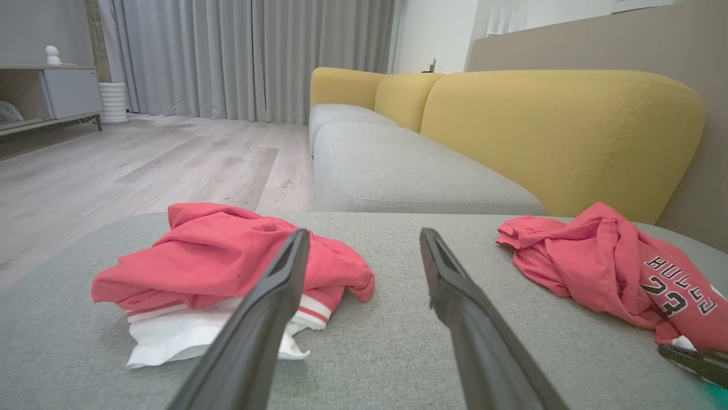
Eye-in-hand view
the surface at (x=108, y=76) → the surface at (x=173, y=259) length (mm) = 3315
distance camera to the yellow backrest near (x=558, y=131) (mm) = 743
the surface at (x=581, y=269) depth (mm) = 260
the surface at (x=108, y=76) z distance from camera (mm) = 2363
the surface at (x=372, y=40) depth (mm) = 3242
depth of the surface at (x=173, y=259) (mm) = 202
the surface at (x=223, y=296) distance to camera (mm) = 202
